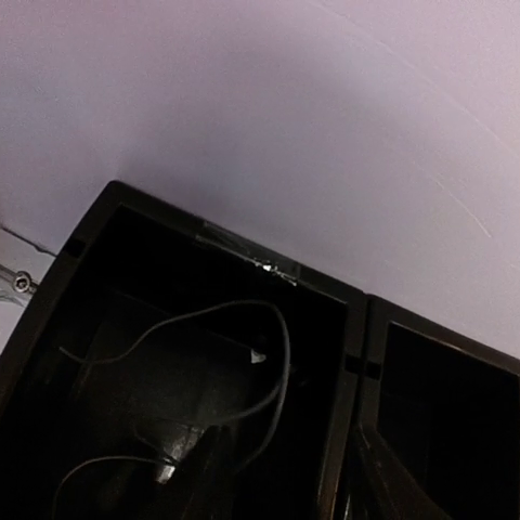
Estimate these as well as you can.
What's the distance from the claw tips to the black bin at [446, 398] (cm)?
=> 16 centimetres.
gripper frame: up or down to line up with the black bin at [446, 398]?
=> Down.
